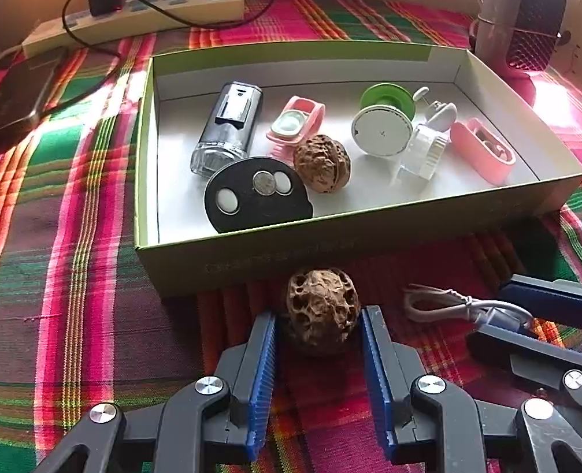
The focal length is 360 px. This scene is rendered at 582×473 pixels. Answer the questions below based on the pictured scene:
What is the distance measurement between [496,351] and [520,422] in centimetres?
5.9

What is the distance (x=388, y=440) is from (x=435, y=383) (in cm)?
1.9

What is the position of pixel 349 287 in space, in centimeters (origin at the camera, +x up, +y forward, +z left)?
(-1.7, 11.8, -2.0)

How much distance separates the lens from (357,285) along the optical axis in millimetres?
146

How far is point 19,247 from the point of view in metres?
0.15

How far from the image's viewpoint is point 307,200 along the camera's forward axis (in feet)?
0.51

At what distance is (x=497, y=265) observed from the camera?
0.510 ft

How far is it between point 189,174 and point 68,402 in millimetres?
123

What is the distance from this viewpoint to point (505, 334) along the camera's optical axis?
0.11 metres

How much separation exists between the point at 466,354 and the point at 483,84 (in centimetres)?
20.9

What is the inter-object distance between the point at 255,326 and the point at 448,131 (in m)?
0.18

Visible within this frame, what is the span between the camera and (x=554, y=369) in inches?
3.55

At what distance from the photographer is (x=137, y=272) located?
0.470 ft

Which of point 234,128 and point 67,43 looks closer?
point 234,128

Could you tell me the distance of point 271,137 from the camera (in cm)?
16.6

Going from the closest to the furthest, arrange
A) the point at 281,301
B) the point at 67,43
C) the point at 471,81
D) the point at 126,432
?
the point at 126,432
the point at 281,301
the point at 471,81
the point at 67,43

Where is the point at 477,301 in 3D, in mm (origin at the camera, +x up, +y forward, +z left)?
(-26, 126, -74)

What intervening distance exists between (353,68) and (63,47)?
0.30 metres

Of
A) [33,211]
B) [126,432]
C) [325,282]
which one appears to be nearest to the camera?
[126,432]

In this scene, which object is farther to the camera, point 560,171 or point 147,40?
point 147,40

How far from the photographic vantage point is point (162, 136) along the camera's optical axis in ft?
0.64

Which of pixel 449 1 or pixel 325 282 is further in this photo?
pixel 449 1

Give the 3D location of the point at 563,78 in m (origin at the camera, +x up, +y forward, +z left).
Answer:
(0.222, 0.354, -0.378)
